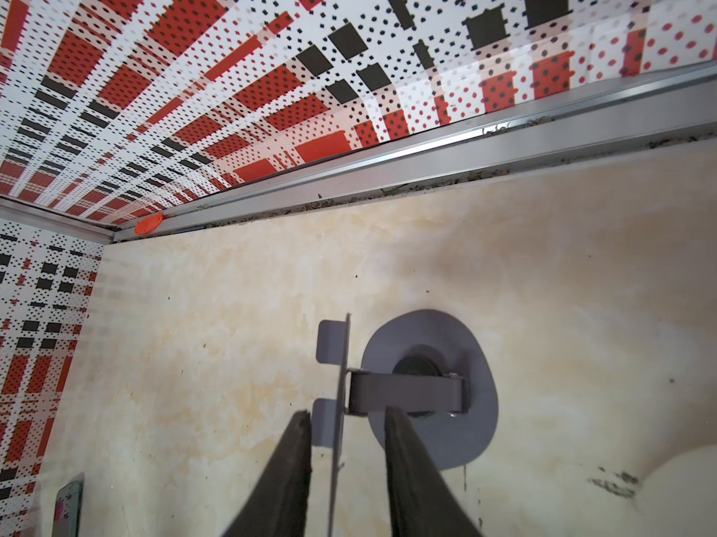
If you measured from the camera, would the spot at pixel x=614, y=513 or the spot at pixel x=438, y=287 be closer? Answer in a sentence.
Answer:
Looking at the spot at pixel x=614, y=513 and the spot at pixel x=438, y=287, what sits nearer the lens is the spot at pixel x=614, y=513.
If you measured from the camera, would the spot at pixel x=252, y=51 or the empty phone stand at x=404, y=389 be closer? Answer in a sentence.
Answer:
Looking at the spot at pixel x=252, y=51 and the empty phone stand at x=404, y=389, what sits nearer the lens is the empty phone stand at x=404, y=389.
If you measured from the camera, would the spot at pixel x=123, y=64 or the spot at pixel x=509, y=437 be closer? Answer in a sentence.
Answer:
Looking at the spot at pixel x=123, y=64 and the spot at pixel x=509, y=437, what sits nearer the lens is the spot at pixel x=509, y=437.
